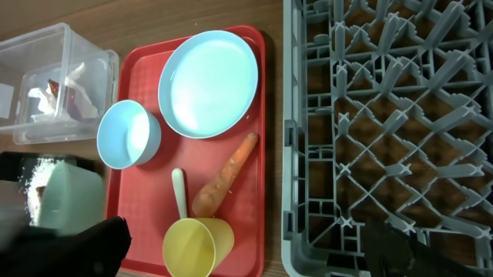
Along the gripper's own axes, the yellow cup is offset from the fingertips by 6.3 centimetres to the left, 19.7 centimetres down and 18.3 centimetres forward.
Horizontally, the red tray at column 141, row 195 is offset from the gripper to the left.
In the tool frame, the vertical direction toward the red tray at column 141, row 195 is down.
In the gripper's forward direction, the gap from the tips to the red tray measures 28.7 centimetres.
